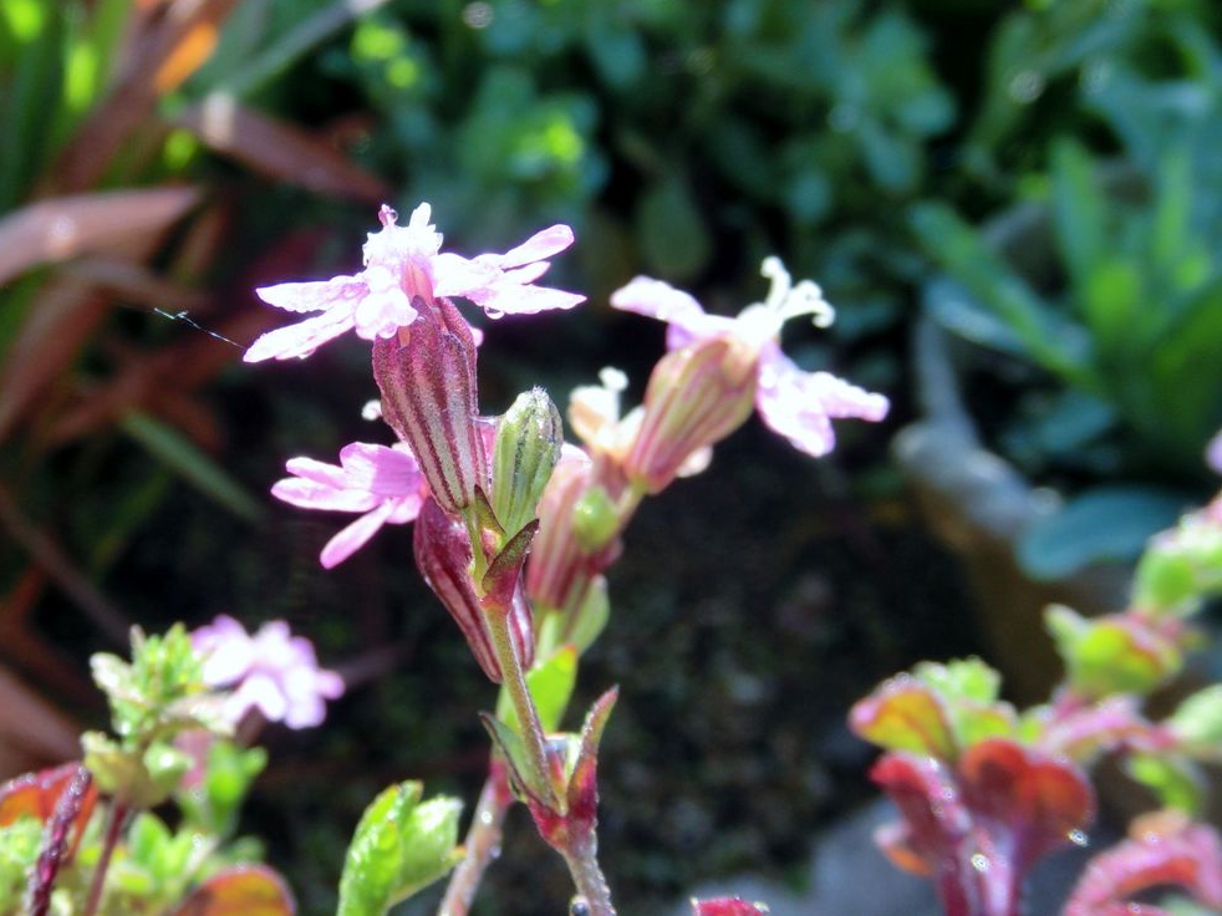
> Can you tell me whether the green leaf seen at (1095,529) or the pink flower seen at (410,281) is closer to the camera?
pink flower
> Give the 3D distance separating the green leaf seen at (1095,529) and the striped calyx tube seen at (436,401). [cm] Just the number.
22.8
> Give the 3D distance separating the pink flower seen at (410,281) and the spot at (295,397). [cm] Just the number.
28.4
